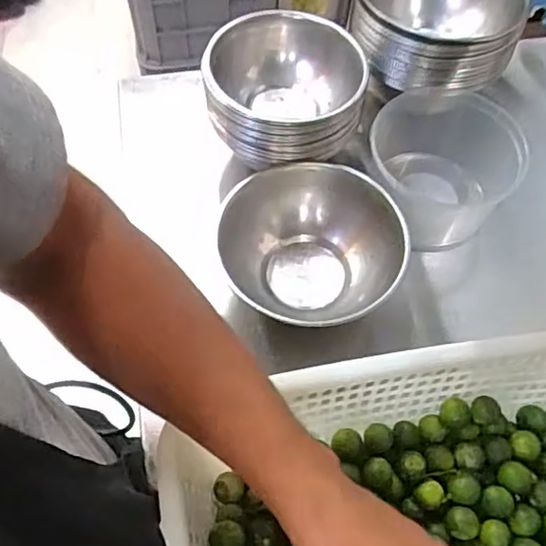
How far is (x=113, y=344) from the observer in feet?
1.08

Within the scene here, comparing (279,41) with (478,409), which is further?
(279,41)

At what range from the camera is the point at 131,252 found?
0.34m

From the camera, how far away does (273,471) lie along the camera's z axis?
33.4 cm

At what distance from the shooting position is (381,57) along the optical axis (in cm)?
60.9

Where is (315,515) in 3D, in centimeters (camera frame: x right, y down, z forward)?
(2.4, 13.7, 32.8)

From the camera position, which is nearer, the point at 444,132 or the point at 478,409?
the point at 478,409

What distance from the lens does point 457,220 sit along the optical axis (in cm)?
58.8

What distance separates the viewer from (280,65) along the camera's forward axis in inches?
24.32

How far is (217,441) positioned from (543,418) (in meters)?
0.30

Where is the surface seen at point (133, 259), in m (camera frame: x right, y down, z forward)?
(-0.081, -0.007, 0.336)

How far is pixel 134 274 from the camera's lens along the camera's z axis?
334 mm

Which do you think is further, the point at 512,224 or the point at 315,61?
the point at 512,224

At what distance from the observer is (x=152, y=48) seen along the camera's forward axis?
1.59 meters

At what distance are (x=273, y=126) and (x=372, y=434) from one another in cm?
28.1

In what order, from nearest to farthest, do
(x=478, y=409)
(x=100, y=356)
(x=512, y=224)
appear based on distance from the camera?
(x=100, y=356) → (x=478, y=409) → (x=512, y=224)

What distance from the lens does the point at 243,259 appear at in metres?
0.51

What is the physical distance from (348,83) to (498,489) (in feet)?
1.31

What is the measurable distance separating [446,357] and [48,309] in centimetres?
27.3

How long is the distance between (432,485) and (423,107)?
0.39 meters

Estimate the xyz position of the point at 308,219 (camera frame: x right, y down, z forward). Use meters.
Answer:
(0.034, -0.052, 0.576)

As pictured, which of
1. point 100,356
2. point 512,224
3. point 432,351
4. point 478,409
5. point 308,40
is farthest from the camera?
point 512,224

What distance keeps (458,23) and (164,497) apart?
563 mm
